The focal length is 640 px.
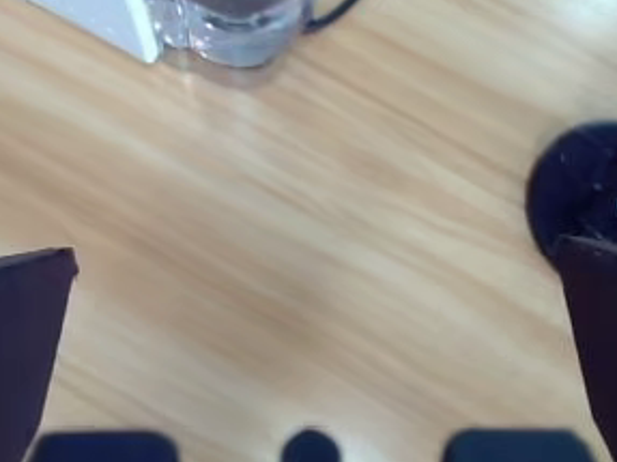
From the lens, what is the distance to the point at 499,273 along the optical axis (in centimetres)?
36.9

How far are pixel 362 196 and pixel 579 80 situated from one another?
0.523 ft

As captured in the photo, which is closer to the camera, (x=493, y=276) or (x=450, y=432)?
(x=450, y=432)

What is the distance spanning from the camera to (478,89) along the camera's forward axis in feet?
1.307

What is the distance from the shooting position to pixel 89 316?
1.127ft

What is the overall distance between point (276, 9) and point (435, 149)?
0.126 meters

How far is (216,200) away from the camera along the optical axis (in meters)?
0.367

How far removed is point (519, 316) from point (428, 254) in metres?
0.063

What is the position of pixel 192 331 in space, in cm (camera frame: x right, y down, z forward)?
(-6.3, 5.5, 34.5)

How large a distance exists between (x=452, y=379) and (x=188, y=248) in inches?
6.49

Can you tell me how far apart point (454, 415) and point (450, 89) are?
0.641 ft

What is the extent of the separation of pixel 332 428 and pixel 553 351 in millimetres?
135

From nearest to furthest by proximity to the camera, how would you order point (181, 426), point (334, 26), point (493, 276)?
point (181, 426) → point (493, 276) → point (334, 26)

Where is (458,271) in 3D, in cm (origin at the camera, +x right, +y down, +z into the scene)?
(8.7, 2.4, 36.7)

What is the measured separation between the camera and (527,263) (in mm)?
372

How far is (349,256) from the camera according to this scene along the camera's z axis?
364 mm

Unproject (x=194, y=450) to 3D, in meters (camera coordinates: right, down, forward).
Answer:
(-0.060, 0.116, 0.329)

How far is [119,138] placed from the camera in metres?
0.372

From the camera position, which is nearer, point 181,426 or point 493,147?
point 181,426

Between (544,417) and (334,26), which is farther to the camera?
(334,26)

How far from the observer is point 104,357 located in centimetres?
33.8

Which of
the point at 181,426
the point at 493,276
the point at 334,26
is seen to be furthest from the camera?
the point at 334,26

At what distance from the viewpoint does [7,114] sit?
1.215 feet
